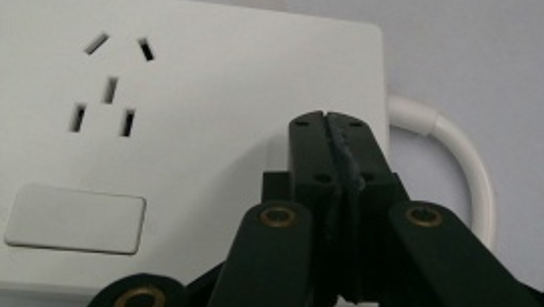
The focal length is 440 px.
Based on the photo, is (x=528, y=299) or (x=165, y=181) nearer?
(x=528, y=299)

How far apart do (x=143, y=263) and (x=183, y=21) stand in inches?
2.70

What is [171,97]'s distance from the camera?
117 mm

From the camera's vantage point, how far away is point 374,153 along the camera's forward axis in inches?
3.41

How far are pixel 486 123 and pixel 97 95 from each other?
12.6 centimetres

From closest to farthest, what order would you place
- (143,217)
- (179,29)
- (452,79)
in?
(143,217), (179,29), (452,79)

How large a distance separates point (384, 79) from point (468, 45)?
0.059 meters

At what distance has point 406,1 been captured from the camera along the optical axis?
16.7cm

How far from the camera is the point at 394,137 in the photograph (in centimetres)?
14.4

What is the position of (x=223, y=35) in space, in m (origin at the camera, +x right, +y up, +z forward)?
(-0.014, 0.034, 0.126)

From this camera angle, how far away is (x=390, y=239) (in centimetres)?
7.4

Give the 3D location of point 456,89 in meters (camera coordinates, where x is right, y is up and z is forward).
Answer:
(0.067, 0.023, 0.153)

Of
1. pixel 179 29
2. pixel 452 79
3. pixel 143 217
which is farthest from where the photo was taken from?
pixel 452 79

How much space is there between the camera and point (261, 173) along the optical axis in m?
0.110

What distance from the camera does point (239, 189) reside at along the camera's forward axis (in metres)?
0.109

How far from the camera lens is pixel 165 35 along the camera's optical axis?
0.124 metres

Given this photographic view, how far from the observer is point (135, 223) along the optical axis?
0.340ft

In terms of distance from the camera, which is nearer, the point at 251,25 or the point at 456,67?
the point at 251,25

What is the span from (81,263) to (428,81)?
0.407 ft

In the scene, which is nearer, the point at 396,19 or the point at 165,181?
the point at 165,181

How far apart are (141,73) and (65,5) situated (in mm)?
32

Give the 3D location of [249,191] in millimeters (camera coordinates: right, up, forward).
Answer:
(-5, -9, 109)
